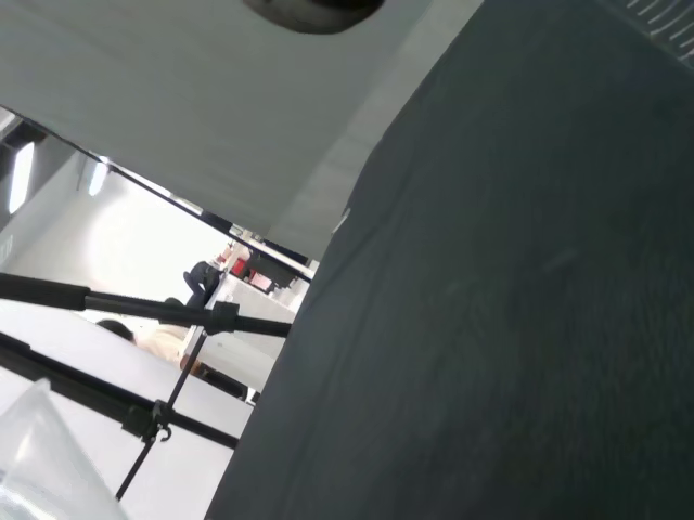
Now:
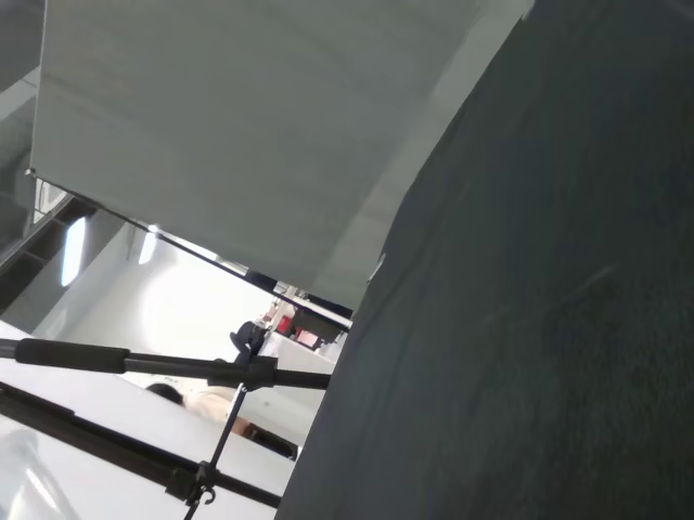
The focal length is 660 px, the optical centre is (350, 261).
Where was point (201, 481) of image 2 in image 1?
[157, 419]
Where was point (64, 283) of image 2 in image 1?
[11, 210]
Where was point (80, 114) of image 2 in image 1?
[39, 39]
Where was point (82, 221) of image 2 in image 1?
[31, 146]
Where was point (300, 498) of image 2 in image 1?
[260, 440]
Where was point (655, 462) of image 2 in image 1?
[601, 432]
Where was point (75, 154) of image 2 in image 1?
[32, 81]
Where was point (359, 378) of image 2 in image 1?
[322, 330]
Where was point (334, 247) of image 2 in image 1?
[296, 195]
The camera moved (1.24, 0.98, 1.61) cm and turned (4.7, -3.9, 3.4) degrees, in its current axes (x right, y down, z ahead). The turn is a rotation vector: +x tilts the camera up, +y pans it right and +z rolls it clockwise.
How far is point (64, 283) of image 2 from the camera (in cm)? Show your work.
In image 1: (11, 210)
Lens distortion: small
Corrected for the turn = (11, 210) rotated by (-4.7, 3.9, -3.4) degrees = (66, 283)
Parallax in x = 66 - 64 = 2 px, too small to triangulate
Depth by eye: about 674.2 cm
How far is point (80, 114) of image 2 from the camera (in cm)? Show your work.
In image 1: (39, 39)
Lens distortion: small
Corrected for the turn = (39, 39) rotated by (-4.7, 3.9, -3.4) degrees = (88, 120)
Parallax in x = 88 - 80 = 8 px, too small to triangulate
Depth by eye: about 137.9 cm
